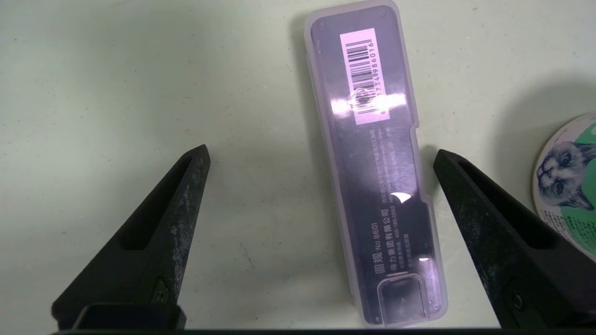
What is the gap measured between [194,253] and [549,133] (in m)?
0.161

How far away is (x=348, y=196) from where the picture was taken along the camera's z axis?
114 mm

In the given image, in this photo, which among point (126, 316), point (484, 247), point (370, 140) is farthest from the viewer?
point (370, 140)

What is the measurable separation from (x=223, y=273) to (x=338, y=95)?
8.9 cm

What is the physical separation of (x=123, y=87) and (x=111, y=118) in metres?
0.014

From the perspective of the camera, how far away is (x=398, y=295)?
11.6cm

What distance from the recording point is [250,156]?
0.418 feet

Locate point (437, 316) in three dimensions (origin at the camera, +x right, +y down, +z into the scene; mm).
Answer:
(55, 58, 117)

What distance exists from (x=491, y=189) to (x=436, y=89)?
52 mm

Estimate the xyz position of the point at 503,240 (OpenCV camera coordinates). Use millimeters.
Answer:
(55, 19, 79)

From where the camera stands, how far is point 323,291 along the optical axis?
0.132 m

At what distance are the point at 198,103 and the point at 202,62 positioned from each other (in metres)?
0.017

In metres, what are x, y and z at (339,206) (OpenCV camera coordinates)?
(0.016, 0.015, 0.118)

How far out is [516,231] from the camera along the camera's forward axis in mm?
82

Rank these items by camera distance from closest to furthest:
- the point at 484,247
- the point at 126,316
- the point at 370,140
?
1. the point at 126,316
2. the point at 484,247
3. the point at 370,140

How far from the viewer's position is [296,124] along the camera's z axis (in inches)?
4.98

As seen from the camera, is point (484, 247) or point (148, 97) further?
point (148, 97)

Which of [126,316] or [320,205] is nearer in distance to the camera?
[126,316]

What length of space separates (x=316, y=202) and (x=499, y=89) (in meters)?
0.091

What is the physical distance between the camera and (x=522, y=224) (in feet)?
0.269

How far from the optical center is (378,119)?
0.112m

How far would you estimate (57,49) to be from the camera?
125 mm

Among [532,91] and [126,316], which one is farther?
[532,91]
